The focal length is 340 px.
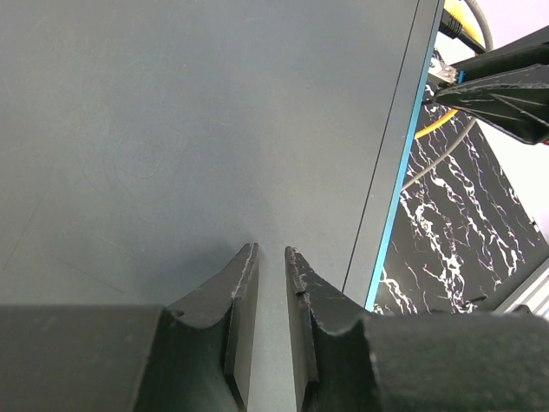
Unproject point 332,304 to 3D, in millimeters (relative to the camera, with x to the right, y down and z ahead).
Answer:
(14, 24, 83)

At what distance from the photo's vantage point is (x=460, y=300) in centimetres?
60.5

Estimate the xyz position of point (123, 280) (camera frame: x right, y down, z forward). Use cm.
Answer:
(-6.7, 3.3, 15.0)

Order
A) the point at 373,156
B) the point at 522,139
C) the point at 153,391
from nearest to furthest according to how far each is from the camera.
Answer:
1. the point at 153,391
2. the point at 373,156
3. the point at 522,139

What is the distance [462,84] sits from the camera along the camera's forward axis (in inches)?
9.55

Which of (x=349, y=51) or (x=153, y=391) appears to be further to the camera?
(x=349, y=51)

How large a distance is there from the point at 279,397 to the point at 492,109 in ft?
0.793

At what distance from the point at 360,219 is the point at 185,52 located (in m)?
0.131

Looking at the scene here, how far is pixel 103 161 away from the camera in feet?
0.507

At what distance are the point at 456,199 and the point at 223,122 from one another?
60.8 centimetres

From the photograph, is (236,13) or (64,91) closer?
(64,91)

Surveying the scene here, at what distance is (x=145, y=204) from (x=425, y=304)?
21.92 inches

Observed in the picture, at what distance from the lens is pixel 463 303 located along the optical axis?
60.8 centimetres

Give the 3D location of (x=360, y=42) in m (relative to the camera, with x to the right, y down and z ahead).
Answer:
(0.055, -0.104, 0.215)

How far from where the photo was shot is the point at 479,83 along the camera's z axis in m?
0.233

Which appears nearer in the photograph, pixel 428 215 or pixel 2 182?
pixel 2 182

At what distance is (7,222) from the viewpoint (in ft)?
0.457

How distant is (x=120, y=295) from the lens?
0.486 feet

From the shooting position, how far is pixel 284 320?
0.170 m

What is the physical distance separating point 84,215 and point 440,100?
0.826 ft

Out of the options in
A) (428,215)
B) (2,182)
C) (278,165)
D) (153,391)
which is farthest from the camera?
(428,215)

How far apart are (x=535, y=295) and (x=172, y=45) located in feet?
2.648

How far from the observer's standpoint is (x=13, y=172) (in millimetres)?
143
